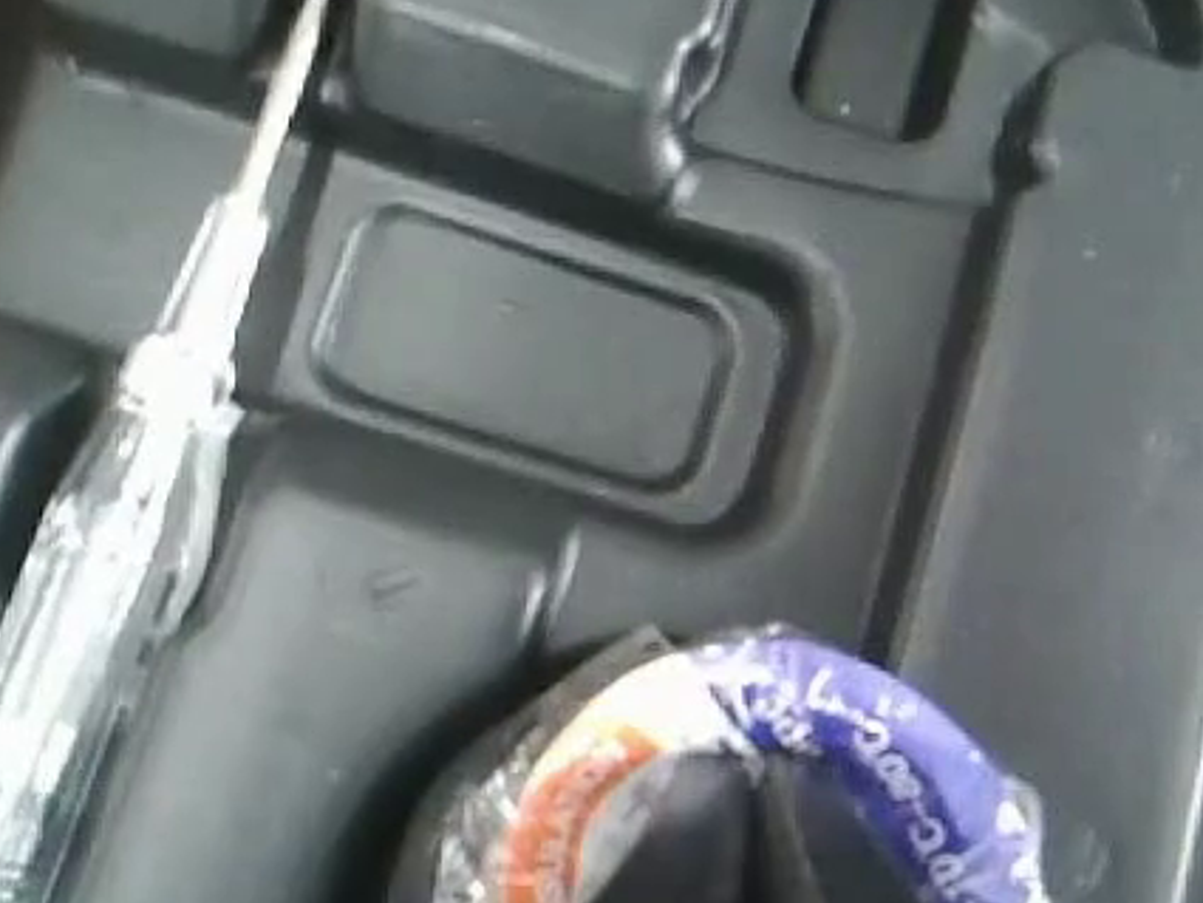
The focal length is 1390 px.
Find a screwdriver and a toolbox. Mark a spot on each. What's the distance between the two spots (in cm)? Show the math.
Screwdriver: pixel (117, 561), depth ≈ 13.2 cm
Toolbox: pixel (1017, 292), depth ≈ 14.6 cm
Difference across the image ≈ 9.2 cm
Depth difference = 14.6 − 13.2 = 1.4 cm
Total distance = √(difference across the image² + depth difference²) = √(9.2² + 1.4²) = 9.3 cm
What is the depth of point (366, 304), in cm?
15.0
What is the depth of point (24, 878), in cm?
12.7
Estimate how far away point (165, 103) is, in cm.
14.8
